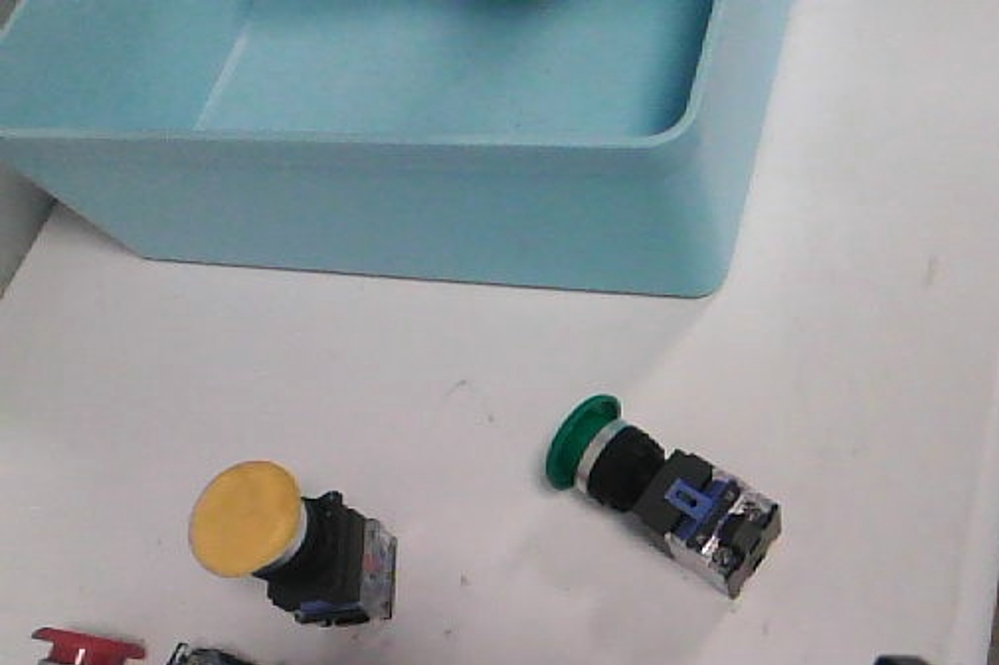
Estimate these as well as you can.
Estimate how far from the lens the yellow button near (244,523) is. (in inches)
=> 11.8 in
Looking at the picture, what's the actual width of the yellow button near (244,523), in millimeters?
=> 36 mm
